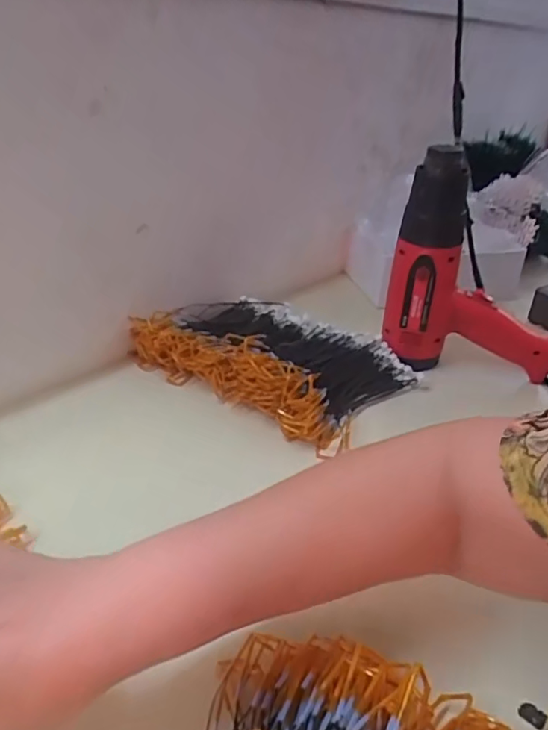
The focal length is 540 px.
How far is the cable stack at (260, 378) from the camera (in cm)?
61.2
